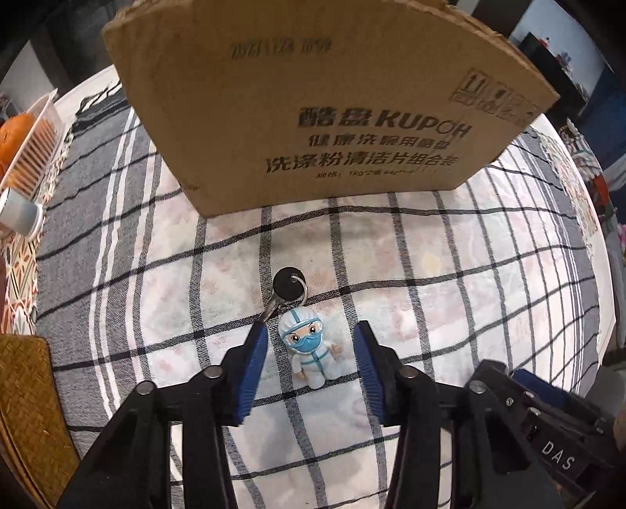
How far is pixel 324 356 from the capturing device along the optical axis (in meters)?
0.134

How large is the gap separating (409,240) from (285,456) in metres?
0.188

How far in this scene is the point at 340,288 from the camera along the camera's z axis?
0.164 metres

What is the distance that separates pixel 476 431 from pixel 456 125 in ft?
0.467

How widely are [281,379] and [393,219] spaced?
0.474ft

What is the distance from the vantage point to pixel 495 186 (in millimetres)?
212

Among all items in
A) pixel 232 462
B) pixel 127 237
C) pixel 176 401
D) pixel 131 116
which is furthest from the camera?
pixel 131 116

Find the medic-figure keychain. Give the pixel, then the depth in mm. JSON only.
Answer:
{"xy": [310, 351], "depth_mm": 131}

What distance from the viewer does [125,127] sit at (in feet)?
0.593

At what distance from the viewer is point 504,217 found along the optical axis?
20.2 centimetres

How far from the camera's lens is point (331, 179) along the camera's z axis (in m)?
0.148

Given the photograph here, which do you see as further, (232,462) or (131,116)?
(131,116)

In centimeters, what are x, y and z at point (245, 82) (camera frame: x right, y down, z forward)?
(-2.3, -6.4, 6.4)

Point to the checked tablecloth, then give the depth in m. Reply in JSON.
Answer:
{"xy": [450, 274], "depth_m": 0.176}

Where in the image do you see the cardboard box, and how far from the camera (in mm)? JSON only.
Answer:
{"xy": [313, 109], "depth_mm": 85}

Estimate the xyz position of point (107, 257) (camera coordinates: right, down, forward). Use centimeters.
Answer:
(-17.0, -0.8, 14.8)

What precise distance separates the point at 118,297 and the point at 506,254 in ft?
1.177

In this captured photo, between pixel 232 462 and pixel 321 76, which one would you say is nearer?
pixel 321 76

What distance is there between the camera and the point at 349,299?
16.2cm

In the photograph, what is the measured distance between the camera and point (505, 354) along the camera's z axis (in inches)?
6.46
